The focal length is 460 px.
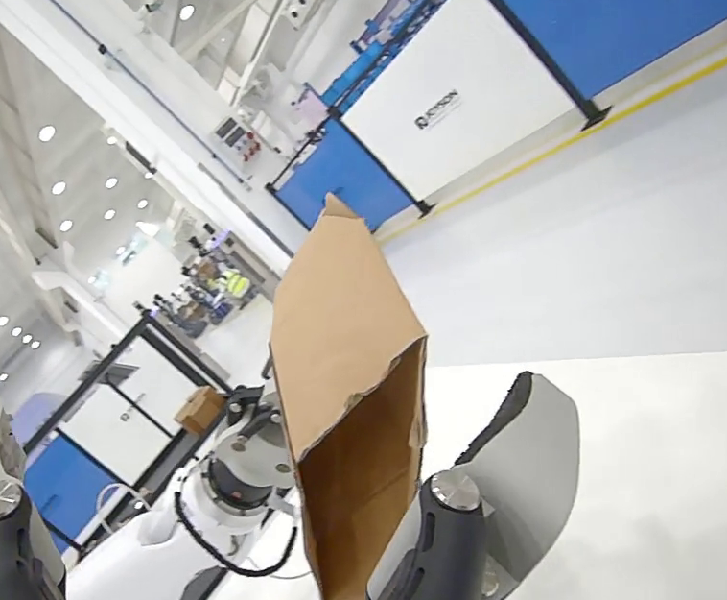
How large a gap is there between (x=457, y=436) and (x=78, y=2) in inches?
136.11

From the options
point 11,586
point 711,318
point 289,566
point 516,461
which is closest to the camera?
point 11,586

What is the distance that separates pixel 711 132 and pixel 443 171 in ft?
6.191

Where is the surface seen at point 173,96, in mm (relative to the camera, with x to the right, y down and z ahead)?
(-1304, -1390, 3072)

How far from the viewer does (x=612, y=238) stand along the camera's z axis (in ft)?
6.347

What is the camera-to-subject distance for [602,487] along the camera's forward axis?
398 mm

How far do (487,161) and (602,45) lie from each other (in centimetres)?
96.5

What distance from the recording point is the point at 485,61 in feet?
9.916

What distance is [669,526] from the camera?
0.339 metres

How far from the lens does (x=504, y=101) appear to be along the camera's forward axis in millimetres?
3127

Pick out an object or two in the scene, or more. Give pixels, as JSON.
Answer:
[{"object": "carton", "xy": [351, 365]}]

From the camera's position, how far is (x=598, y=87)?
282.7 cm

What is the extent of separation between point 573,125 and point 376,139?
1333 millimetres

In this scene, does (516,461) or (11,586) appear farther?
(516,461)

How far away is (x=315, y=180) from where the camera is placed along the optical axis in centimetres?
435.5

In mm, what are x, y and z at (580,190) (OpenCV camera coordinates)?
(947, -478, 2406)

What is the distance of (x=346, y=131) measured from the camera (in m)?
3.879

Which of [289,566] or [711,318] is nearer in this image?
[289,566]
